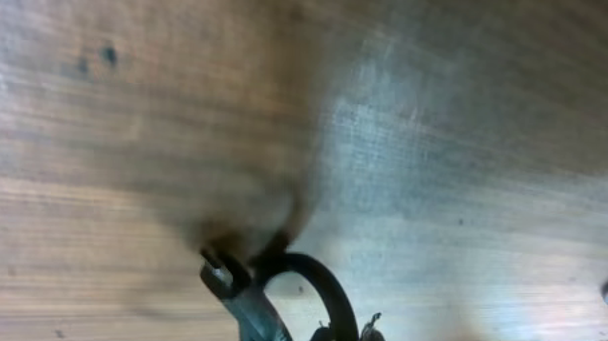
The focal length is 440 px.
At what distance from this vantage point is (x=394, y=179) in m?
0.09

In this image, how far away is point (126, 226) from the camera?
0.09 meters

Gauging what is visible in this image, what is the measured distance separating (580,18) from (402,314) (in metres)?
0.18

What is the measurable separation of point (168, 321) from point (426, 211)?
0.10m

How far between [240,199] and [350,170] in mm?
23

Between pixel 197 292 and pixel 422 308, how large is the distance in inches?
4.74

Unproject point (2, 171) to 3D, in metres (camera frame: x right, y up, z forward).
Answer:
(-0.046, 0.000, 0.072)

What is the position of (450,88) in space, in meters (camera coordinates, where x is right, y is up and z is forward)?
(0.024, 0.013, 0.070)

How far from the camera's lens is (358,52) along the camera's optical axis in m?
0.06

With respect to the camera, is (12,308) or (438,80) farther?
(12,308)

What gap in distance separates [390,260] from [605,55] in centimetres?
8.6

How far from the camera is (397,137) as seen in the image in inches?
3.12

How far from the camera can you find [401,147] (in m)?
0.08

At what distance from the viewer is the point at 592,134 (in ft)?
0.29

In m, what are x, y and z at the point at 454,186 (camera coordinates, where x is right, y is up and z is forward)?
(0.036, -0.004, 0.100)

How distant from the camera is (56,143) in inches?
2.70

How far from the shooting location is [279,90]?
6.5 cm

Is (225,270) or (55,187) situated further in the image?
(225,270)

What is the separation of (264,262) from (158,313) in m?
0.05

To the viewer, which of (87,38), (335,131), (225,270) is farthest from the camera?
(225,270)

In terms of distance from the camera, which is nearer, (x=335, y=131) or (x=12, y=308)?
(x=335, y=131)

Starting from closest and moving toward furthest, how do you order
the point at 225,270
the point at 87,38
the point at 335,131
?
the point at 87,38, the point at 335,131, the point at 225,270

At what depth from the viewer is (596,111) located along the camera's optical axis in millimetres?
81
